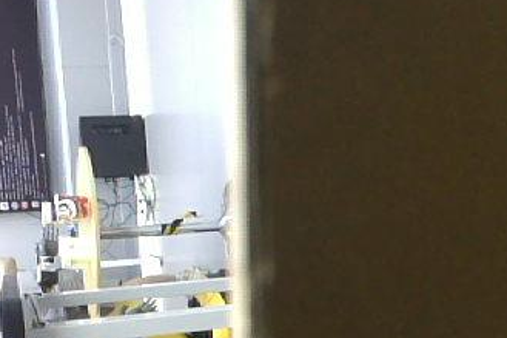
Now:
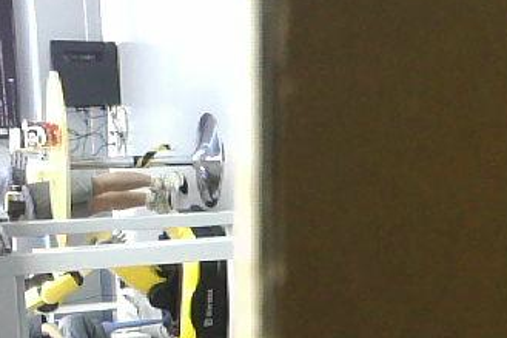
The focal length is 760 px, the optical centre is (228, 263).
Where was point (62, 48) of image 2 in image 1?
[90, 123]
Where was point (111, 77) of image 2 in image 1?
[138, 148]
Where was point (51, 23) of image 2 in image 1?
[80, 100]
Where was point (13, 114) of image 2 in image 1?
[44, 188]
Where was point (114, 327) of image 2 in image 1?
out of view
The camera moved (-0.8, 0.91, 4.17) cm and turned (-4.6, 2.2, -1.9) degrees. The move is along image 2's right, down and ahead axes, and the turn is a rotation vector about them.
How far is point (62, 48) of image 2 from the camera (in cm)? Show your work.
Same point in image 1: (90, 123)
Lens distortion: small
Corrected for the turn = (90, 123) rotated by (4.6, -2.2, 1.9) degrees = (63, 52)
Disparity in y = 52 - 48 = 4 px, too small to triangulate
Depth ≈ 512.9 cm
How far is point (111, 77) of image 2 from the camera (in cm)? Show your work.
Same point in image 1: (138, 148)
Lens distortion: small
Corrected for the turn = (138, 148) rotated by (4.6, -2.2, 1.9) degrees = (112, 80)
Disparity in y = 80 - 77 = 3 px, too small to triangulate
Depth ≈ 518.1 cm
